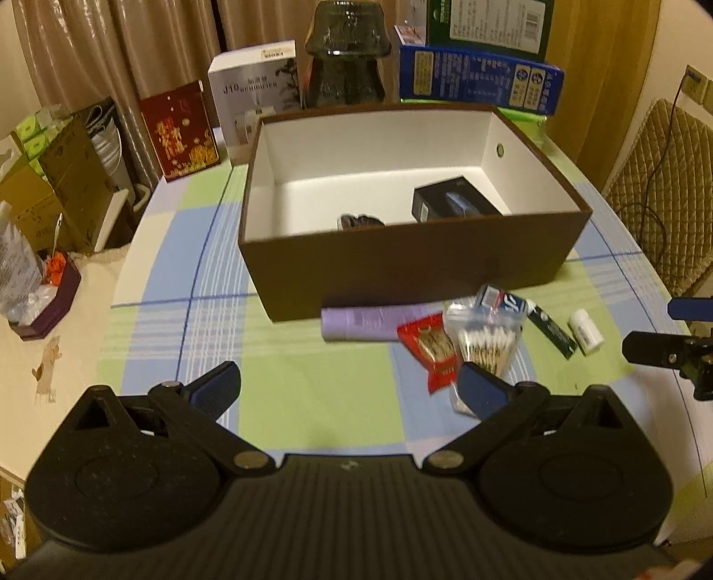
Need to know if pixel (538,450) is further from the camera than pixel (305,318).
No.
Need to know if pixel (553,290) is further from the camera than pixel (285,251).
Yes.
Need to know if pixel (266,113) is further from the camera than pixel (262,329).
Yes.
Could you work out the distance between pixel (262,329) and pixel (538,450) (cm)?
31.0
Distance of pixel (557,92) from the lens (cm)?
40.5
Distance of pixel (266,113) relative to pixel (305,318) (cm)?
33.1
